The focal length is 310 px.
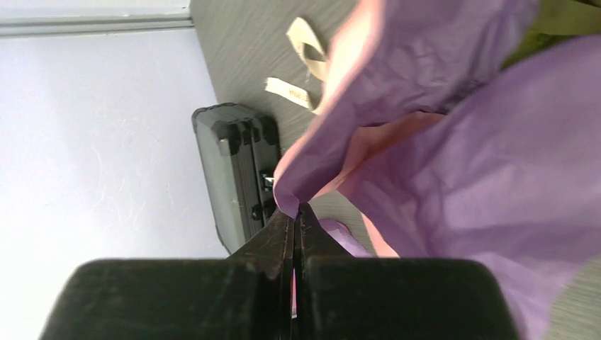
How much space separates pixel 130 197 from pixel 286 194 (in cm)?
72.8

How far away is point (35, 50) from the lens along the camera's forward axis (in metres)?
0.68

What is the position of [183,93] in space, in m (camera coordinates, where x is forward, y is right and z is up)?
(0.817, -0.317, 0.207)

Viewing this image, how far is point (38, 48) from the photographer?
0.68 meters

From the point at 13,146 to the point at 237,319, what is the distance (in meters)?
0.87

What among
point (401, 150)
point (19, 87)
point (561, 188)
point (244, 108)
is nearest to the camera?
point (561, 188)

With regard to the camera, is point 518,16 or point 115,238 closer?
point 518,16

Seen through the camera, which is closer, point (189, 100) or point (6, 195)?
point (6, 195)

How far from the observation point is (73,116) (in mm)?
699

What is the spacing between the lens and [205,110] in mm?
621

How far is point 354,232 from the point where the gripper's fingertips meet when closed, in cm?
30.1

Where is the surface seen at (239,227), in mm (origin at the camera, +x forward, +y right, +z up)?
(577, -119, -107)

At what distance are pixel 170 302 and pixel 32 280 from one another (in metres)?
0.86

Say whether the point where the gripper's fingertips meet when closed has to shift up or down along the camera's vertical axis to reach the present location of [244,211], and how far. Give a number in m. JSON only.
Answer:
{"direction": "down", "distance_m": 0.056}

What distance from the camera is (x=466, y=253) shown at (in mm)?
222

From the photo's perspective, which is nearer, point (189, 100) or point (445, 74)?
point (445, 74)

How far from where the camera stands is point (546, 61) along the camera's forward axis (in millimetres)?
173

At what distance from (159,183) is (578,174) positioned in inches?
31.30

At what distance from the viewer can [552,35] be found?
0.571 feet

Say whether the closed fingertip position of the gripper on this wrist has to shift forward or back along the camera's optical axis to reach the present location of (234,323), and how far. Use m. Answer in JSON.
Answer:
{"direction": "back", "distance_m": 0.118}

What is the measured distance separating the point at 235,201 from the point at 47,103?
1.686 feet

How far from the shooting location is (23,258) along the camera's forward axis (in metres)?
0.64

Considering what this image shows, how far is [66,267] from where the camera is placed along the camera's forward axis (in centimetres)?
67.1

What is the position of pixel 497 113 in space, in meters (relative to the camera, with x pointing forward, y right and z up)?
(0.196, 0.126, 0.037)

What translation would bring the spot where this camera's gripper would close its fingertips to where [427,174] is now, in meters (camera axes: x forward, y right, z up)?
(0.091, 0.101, 0.014)

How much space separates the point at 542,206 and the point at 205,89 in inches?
32.23

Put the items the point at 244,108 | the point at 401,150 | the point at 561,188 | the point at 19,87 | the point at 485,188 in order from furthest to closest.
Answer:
the point at 19,87 > the point at 244,108 > the point at 401,150 > the point at 485,188 > the point at 561,188
